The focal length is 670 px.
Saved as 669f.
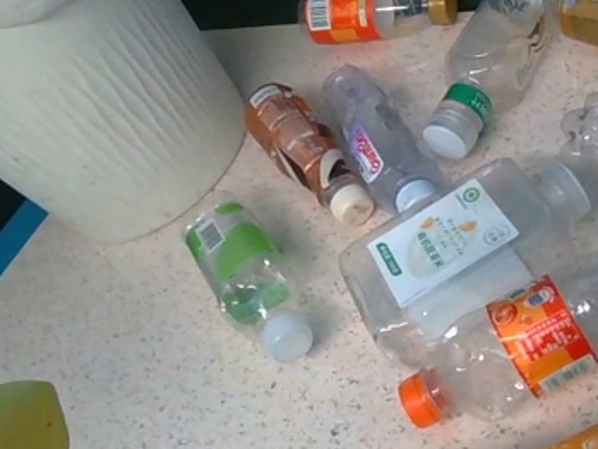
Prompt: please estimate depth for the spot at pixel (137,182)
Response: 61.0cm

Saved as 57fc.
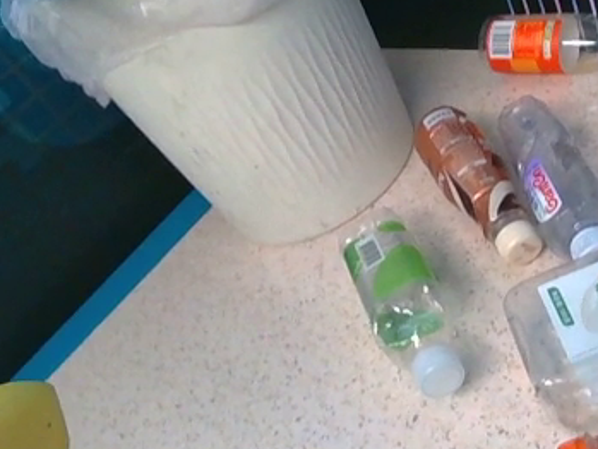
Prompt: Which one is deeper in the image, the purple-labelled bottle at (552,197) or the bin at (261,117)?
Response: the bin

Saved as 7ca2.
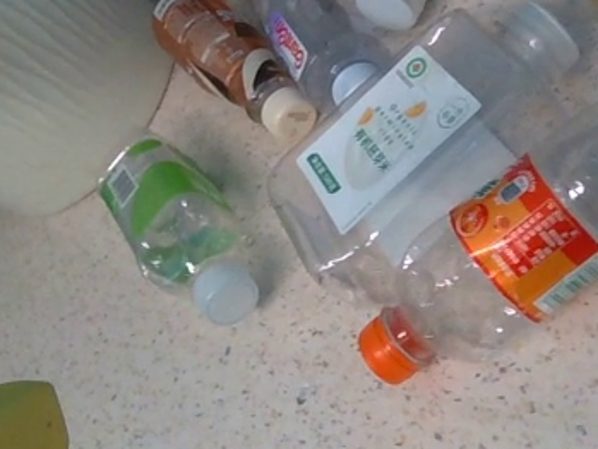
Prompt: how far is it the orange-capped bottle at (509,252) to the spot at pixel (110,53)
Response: 37.5cm

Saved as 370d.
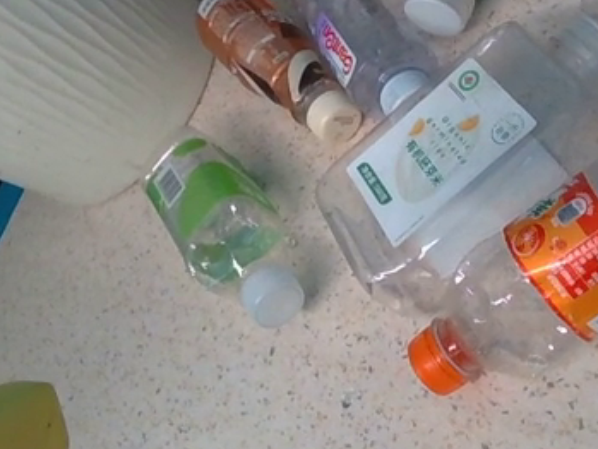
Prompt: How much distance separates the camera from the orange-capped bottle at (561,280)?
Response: 25.4cm

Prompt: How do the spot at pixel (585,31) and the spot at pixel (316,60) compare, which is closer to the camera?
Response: the spot at pixel (585,31)

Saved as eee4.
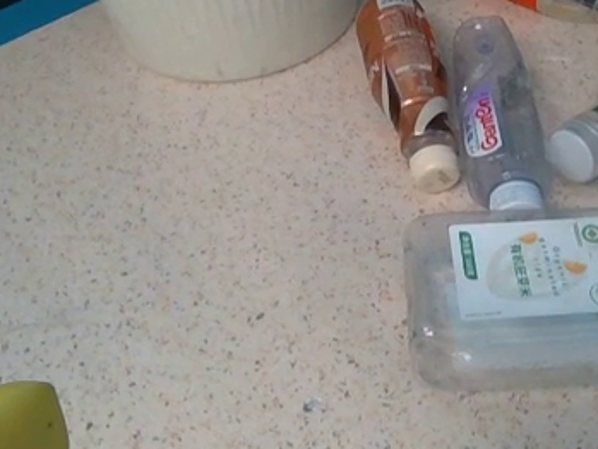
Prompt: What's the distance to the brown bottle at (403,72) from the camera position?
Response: 45.4cm

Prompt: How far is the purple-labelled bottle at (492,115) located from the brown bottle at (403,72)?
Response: 7.5cm

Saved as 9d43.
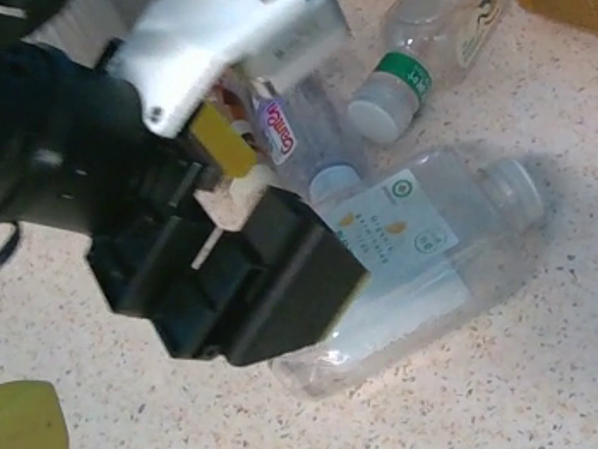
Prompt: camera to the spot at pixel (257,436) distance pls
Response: 36.6cm

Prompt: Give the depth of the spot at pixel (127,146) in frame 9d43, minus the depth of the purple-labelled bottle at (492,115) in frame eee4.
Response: -18.6cm

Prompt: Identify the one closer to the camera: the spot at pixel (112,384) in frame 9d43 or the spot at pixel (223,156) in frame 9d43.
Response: the spot at pixel (223,156) in frame 9d43

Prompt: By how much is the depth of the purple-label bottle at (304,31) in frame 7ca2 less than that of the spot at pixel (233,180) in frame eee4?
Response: 9.0cm

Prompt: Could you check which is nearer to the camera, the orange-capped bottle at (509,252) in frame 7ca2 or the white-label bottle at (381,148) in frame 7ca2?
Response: the orange-capped bottle

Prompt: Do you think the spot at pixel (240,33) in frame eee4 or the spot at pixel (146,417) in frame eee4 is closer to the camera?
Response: the spot at pixel (146,417) in frame eee4

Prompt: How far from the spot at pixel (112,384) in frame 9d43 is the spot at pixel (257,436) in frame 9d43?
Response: 10.5cm

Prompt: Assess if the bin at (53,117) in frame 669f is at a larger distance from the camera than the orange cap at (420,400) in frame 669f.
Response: yes

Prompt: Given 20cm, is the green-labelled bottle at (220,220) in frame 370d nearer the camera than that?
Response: no

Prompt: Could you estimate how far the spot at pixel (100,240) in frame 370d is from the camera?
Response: 57.0cm

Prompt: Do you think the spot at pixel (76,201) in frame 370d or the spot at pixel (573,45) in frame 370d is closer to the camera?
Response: the spot at pixel (573,45) in frame 370d

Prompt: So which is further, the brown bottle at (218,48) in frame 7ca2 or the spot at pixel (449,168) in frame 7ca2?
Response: the brown bottle at (218,48) in frame 7ca2

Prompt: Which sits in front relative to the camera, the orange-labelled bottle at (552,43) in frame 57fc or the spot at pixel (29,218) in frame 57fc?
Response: the orange-labelled bottle at (552,43) in frame 57fc

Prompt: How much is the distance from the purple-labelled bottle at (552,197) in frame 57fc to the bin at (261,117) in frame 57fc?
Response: 23.8cm

